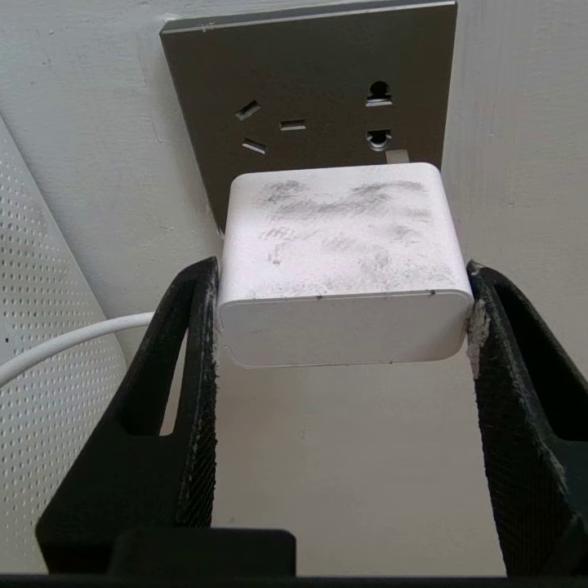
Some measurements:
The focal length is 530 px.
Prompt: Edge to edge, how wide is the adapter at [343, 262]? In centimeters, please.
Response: 5.4

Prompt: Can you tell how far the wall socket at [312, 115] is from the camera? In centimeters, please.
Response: 17.4

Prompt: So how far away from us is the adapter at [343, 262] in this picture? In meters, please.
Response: 0.119

